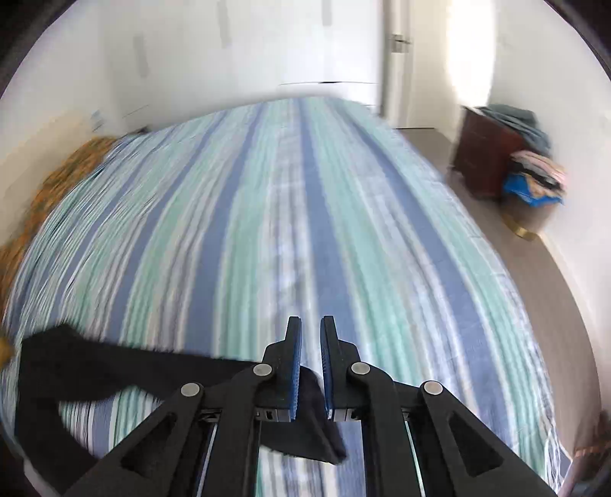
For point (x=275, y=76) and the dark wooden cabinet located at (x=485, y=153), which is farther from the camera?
Point (x=275, y=76)
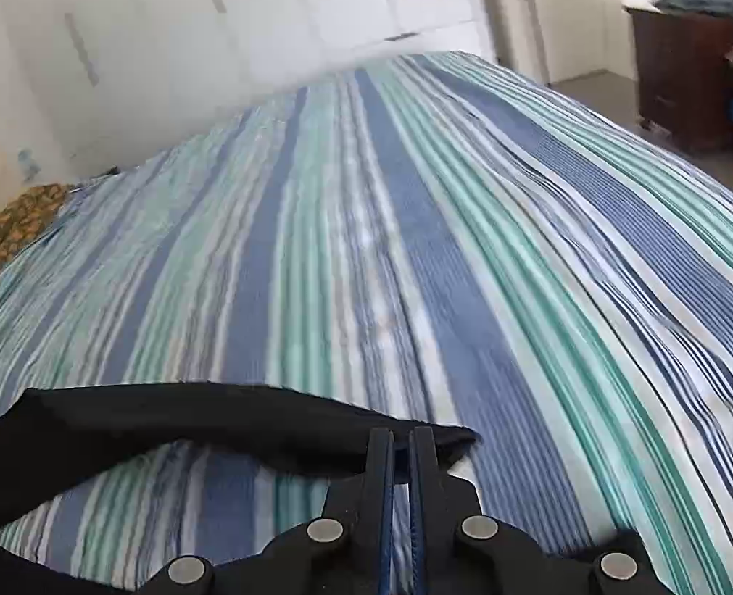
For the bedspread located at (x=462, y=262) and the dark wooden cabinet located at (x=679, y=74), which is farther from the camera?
The dark wooden cabinet
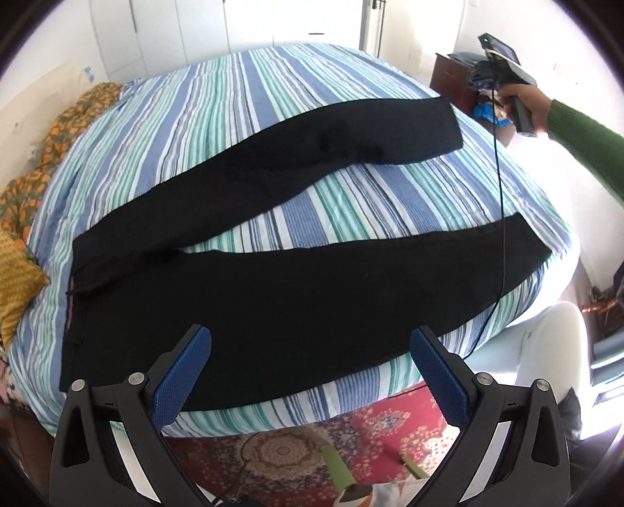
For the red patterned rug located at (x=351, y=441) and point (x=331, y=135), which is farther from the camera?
The red patterned rug located at (x=351, y=441)
